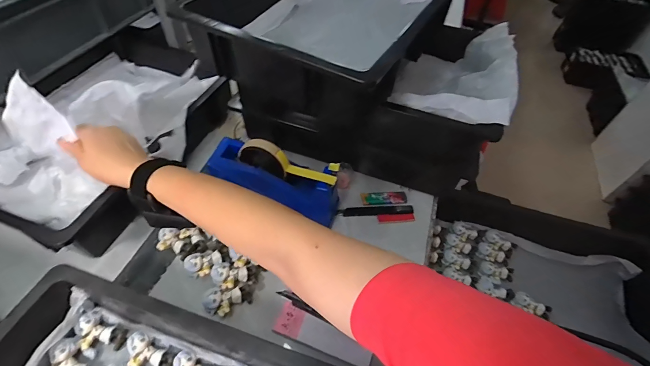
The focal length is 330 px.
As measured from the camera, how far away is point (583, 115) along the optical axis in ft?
3.379

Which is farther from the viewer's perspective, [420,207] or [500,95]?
[420,207]

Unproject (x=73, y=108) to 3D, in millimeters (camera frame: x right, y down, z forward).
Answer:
(-368, -108, 476)

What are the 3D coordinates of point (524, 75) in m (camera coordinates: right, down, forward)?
(0.835, -0.451, 1.365)

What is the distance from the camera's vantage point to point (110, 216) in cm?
50.4

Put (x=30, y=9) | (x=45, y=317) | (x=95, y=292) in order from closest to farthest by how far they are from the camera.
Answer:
(x=95, y=292) < (x=45, y=317) < (x=30, y=9)

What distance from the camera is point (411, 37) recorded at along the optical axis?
0.474 meters

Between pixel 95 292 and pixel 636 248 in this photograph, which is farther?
pixel 636 248

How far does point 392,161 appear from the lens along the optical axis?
0.565 m

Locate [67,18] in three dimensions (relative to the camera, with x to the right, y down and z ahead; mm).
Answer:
(-444, -282, 561)

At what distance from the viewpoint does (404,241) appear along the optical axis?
0.529 m

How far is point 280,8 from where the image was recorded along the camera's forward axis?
60.6cm

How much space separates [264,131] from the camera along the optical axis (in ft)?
1.999

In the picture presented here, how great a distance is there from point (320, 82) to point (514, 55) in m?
0.298

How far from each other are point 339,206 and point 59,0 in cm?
57.1

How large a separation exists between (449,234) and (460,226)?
30mm

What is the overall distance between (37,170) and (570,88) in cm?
142.5

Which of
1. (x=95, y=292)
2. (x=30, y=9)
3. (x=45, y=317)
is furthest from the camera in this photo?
(x=30, y=9)

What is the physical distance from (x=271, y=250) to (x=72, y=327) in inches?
11.40

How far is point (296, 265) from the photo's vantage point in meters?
0.303

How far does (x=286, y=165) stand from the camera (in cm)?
49.2

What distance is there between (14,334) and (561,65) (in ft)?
4.871

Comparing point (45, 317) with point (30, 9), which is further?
point (30, 9)
